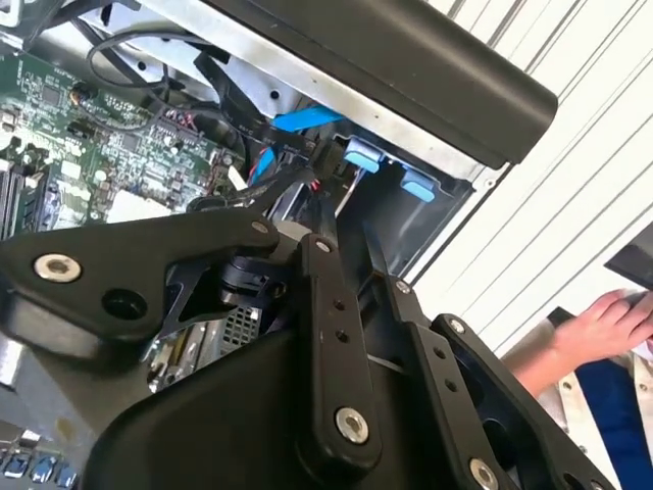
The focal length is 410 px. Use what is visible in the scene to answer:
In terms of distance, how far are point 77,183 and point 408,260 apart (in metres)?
0.28

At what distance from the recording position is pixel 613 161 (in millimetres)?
362

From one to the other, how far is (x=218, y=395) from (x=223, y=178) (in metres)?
0.28

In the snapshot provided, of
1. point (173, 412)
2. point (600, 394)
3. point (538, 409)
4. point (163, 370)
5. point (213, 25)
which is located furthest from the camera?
point (600, 394)

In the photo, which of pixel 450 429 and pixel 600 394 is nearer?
pixel 450 429

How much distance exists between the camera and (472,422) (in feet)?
0.25

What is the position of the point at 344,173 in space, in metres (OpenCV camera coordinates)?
(0.009, -0.033, 0.193)

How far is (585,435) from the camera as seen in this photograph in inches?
24.44

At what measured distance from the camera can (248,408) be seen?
68mm

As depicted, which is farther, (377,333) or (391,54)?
(391,54)

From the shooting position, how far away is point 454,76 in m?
0.15

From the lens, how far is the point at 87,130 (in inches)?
12.04

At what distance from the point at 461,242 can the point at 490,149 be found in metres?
0.25

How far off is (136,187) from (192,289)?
10.87 inches

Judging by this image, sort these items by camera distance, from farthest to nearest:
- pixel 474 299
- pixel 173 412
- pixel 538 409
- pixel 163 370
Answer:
pixel 474 299, pixel 163 370, pixel 538 409, pixel 173 412

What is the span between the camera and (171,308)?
0.09 metres

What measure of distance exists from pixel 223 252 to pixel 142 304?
0.03 metres

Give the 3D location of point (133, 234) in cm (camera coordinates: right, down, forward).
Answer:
(-4.0, -0.2, 8.4)

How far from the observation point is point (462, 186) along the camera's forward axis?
0.19 m

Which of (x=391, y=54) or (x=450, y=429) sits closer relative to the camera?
(x=450, y=429)

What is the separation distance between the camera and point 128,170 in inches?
12.81

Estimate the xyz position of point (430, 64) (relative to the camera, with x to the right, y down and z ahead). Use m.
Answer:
(0.039, -0.067, 0.151)

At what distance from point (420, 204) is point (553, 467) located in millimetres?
170
